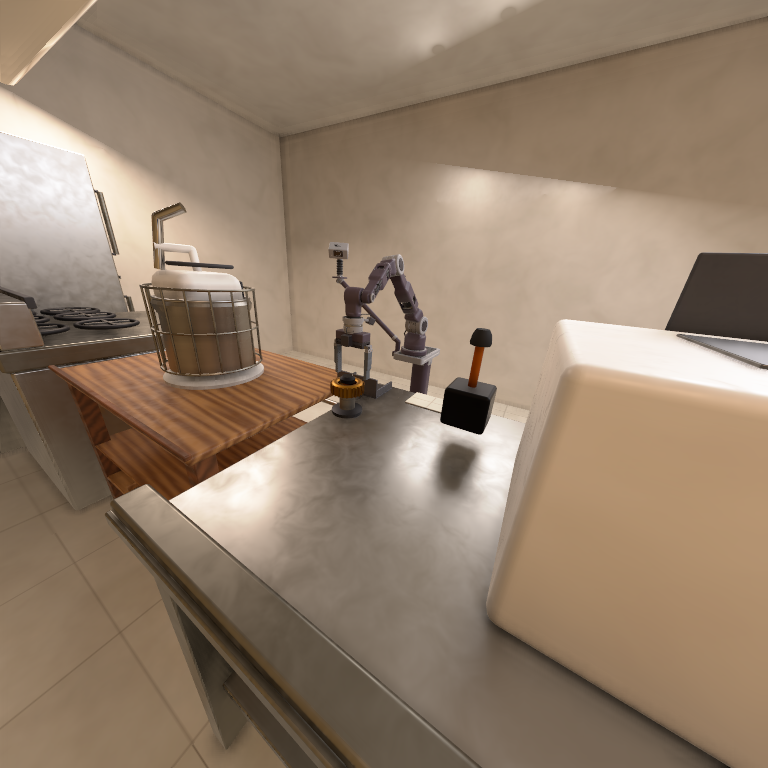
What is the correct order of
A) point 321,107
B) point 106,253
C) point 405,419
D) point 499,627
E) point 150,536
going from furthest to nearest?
point 321,107 > point 106,253 > point 405,419 > point 150,536 > point 499,627

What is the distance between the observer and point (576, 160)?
7.563 ft

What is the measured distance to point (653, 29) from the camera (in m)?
1.826

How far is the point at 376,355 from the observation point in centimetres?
392.4

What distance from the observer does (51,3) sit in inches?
39.23

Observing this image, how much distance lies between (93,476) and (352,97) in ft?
12.735

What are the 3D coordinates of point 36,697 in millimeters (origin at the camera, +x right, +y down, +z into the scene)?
(-1114, 1005, 863)

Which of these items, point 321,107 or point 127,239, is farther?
point 321,107

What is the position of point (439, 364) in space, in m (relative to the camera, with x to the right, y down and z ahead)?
(0.716, -0.252, 3.474)

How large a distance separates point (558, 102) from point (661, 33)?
605 millimetres

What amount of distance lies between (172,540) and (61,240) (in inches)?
107.40

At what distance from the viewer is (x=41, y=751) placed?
0.770m

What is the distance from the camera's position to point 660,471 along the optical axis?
237mm

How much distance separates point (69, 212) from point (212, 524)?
2749 millimetres

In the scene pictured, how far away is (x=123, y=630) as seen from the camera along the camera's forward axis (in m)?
1.032

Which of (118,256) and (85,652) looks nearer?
(85,652)

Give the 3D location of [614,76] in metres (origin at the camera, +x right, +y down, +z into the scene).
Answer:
(1.772, -2.364, 2.069)

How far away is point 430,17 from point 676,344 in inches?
112.92

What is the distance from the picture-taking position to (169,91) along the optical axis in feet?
8.650

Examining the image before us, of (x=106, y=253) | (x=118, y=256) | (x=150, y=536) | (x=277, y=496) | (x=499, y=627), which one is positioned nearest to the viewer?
(x=499, y=627)

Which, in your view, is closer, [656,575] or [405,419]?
[656,575]

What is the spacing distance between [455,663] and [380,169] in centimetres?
399.8

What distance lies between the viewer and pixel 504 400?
3194 mm
